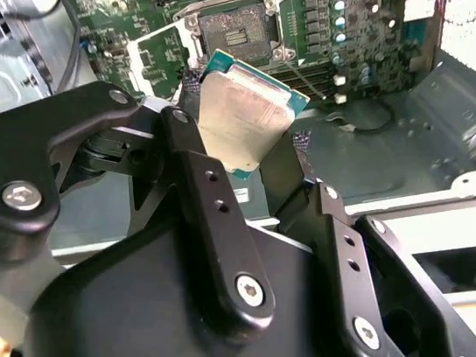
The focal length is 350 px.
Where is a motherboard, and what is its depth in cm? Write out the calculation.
Location: (323, 13)
Edges: (80, 20), (425, 20)
Apparent size = 425 − 80 = 345 px
True size ≈ 30.3 cm
Distance = focal length × true size ÷ apparent size = 350 × 30.3 ÷ 345 = 30.7 cm
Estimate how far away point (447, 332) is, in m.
0.079
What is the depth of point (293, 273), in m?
0.081
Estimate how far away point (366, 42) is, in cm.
31.8
